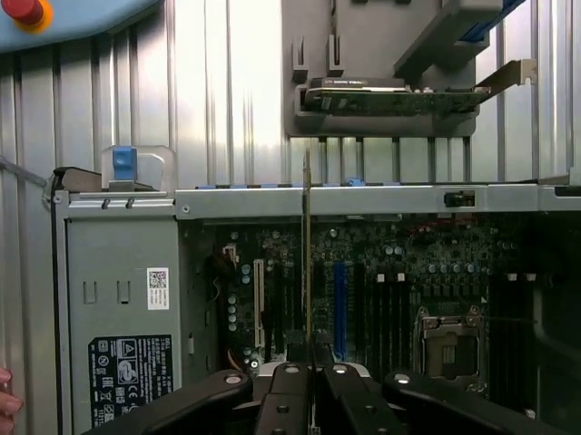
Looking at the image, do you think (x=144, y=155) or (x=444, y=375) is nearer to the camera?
(x=144, y=155)

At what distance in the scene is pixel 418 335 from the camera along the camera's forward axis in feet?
1.21

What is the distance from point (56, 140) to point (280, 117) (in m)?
0.24

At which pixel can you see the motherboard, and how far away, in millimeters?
(399, 271), 363 millimeters

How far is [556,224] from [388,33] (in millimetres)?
255

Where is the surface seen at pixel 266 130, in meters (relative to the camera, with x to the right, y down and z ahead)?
(-0.024, -0.098, 0.379)

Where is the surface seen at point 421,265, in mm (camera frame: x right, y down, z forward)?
(137, 45, 370)

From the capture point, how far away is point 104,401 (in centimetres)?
21.5

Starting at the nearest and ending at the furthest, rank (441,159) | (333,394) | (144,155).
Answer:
(333,394) < (144,155) < (441,159)

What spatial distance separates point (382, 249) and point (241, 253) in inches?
5.70

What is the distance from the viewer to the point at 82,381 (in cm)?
21.3

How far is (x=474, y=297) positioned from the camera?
1.222ft

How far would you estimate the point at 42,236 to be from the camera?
369mm

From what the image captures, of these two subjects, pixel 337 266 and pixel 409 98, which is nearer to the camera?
pixel 409 98

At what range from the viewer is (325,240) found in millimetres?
366

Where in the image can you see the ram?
(307,254)

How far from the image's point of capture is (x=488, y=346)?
0.37 m

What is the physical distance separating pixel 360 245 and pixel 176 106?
0.24 meters

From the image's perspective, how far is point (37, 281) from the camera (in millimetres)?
368
